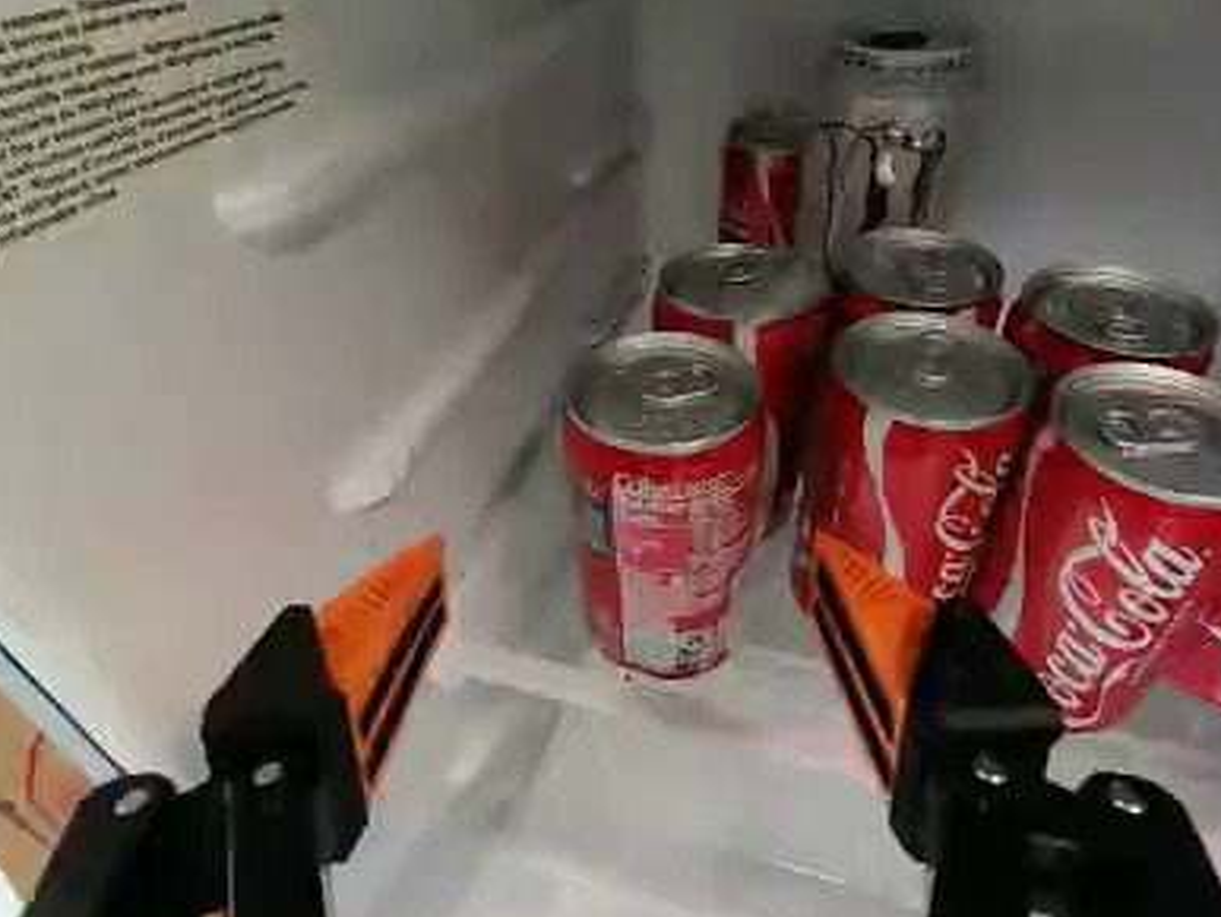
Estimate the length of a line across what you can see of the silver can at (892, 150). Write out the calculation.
True span ≈ 5.0 cm
Endpoints: (818, 136), (948, 161)
Apparent span = sqrt((948 - 818)^2 + (161 - 136)^2) = 132 px
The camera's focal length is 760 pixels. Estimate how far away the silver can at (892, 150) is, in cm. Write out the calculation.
Depth = focal length * true span / apparent span = 760 * 5.0 / 132 = 28.8 cm
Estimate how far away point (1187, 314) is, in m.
0.228
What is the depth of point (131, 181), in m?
0.134
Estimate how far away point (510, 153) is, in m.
0.262
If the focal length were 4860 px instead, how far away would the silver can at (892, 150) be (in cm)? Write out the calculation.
Depth = focal length * true span / apparent span = 4860 * 5.0 / 132 = 184.1 cm
